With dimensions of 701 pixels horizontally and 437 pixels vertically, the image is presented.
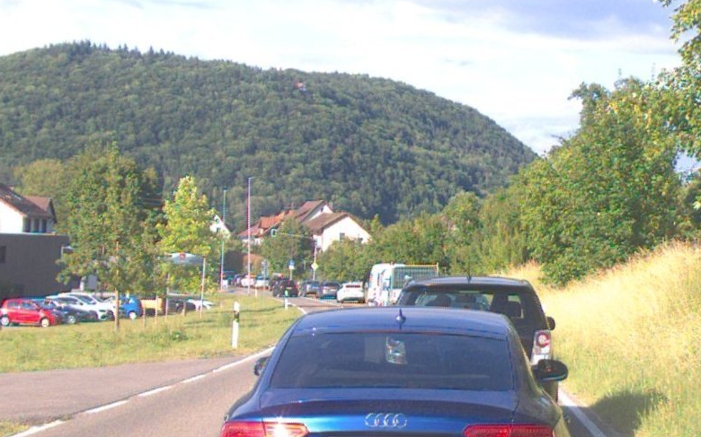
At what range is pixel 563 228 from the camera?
6306 centimetres

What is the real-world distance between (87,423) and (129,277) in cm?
4400

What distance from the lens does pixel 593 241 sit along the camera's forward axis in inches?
2241

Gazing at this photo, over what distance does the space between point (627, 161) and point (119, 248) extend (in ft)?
67.2

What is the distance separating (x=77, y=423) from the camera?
16.1 m

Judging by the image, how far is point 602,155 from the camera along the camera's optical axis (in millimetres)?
55942

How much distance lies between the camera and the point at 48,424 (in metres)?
16.9

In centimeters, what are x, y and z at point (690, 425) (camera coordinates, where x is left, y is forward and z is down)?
(-336, 1408, 197)

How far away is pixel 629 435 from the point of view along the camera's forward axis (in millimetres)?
15251

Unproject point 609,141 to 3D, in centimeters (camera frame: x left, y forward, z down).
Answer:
(-1023, 5675, -292)

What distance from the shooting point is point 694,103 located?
26733 millimetres

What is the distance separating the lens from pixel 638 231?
56.6m

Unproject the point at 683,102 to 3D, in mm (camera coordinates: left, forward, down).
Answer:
(-6007, 25894, -2015)

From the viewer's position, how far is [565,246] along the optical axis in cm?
6575

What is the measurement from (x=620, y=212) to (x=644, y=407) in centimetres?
4088
